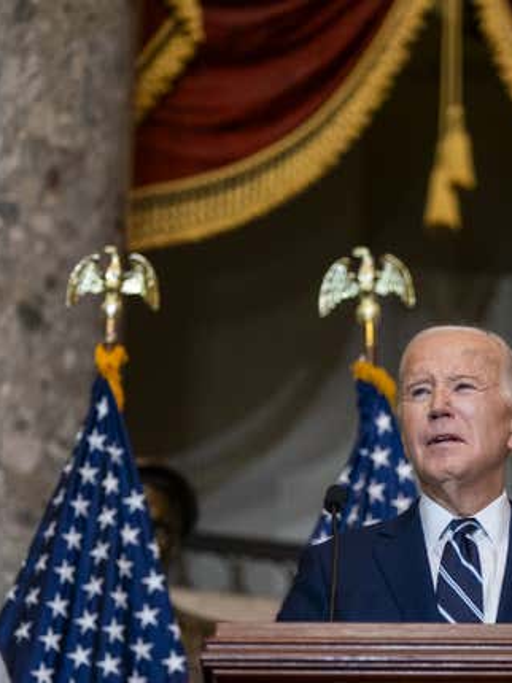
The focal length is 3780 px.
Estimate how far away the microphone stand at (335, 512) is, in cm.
684.6
